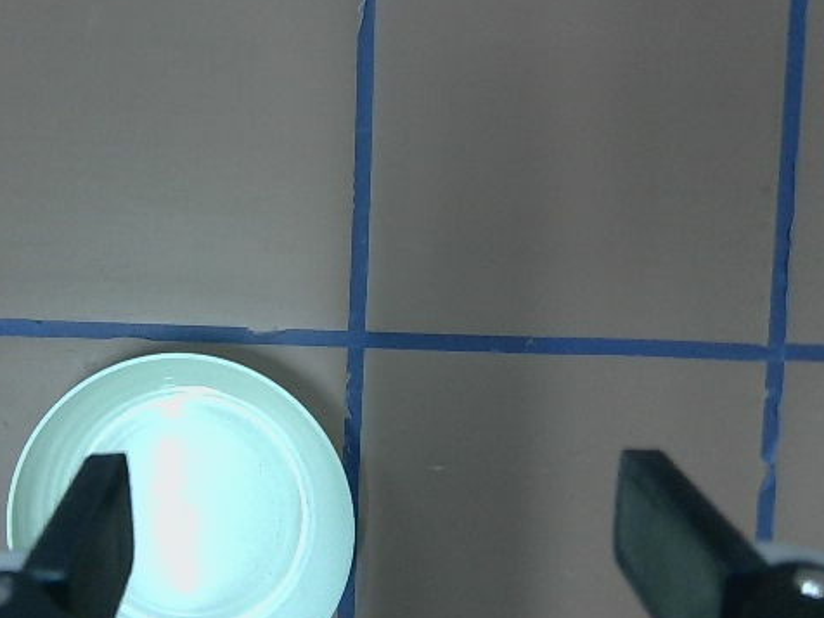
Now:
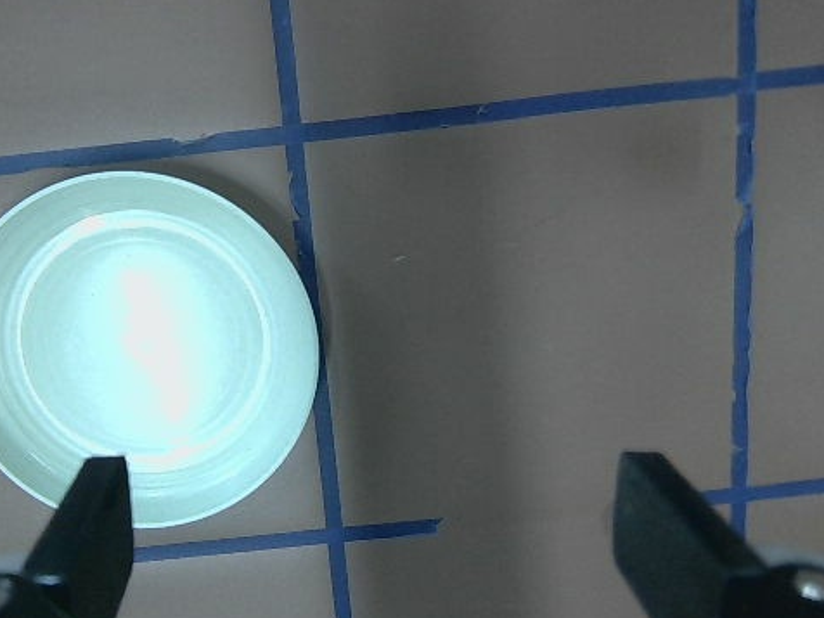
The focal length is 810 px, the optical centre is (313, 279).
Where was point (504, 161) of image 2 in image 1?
[546, 392]
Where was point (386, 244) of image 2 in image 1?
[428, 452]
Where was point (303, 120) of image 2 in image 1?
[367, 328]
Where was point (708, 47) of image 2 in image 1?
[742, 316]
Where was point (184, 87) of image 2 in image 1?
[265, 285]
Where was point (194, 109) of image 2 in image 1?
[271, 306]
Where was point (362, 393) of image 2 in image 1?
[387, 592]
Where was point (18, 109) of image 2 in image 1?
[115, 284]
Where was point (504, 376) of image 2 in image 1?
[526, 596]
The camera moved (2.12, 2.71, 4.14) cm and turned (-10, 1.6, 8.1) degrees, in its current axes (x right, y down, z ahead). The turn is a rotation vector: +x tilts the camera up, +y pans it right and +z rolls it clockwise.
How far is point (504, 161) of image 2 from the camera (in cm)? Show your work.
Match in image 1: (546, 392)
Lens distortion: small
With the camera's turn undone = (546, 392) rotated by (10, -1.6, -8.1) degrees = (524, 218)
Shift in y = 218 - 161 = 57 px
Pixels from centre = 218 - 279 = -61 px
Depth = (focal length · move down - pixels from centre · move ahead) / shift = (810 · 2.71 - (-61) · 4.14) / 57 = (2195.1 - (-252.54)) / 57 = 2447.64 / 57 = 42.9 cm
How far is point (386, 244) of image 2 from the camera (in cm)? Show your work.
Match in image 1: (428, 452)
Lens distortion: small
With the camera's turn undone = (428, 452) rotated by (10, -1.6, -8.1) degrees = (416, 292)
Shift in y = 292 - 244 = 48 px
Pixels from centre = 292 - 279 = 13 px
Depth = (focal length · move down - pixels from centre · move ahead) / shift = (810 · 2.71 - 13 · 4.14) / 48 = (2195.1 - 53.82) / 48 = 2141.28 / 48 = 44.6 cm
